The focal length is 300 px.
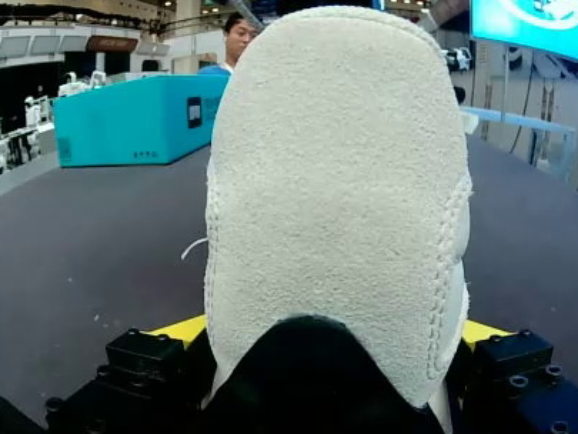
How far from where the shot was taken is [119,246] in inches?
8.54

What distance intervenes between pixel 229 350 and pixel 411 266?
0.050 metres

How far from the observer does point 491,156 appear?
19.40 inches

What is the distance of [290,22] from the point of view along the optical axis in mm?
63

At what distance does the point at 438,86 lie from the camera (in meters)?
0.058

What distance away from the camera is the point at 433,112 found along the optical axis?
5.9cm

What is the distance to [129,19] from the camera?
5.584 meters

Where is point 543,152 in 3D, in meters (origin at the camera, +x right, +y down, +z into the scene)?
(2.534, -0.644, 2.194)

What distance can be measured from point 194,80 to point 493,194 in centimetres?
50.4

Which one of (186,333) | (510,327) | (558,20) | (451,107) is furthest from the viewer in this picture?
(558,20)

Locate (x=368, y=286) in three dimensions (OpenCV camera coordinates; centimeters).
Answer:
(1.7, 1.5, 6.3)

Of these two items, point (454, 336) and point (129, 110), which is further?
point (129, 110)

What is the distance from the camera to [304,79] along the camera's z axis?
0.063 metres

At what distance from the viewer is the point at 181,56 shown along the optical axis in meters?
6.274

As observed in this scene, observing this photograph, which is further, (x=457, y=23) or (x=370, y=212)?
(x=457, y=23)

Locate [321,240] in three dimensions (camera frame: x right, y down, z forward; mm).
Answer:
(7, 5, 65)

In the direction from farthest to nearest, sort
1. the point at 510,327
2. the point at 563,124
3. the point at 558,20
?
the point at 563,124 > the point at 558,20 > the point at 510,327

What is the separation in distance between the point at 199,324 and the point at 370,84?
0.293 ft

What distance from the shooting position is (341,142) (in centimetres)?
6.3

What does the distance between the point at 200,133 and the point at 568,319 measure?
1.916 ft

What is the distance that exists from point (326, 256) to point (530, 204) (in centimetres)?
33.7

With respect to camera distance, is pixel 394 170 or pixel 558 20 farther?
pixel 558 20

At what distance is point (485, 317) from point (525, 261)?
0.082 metres
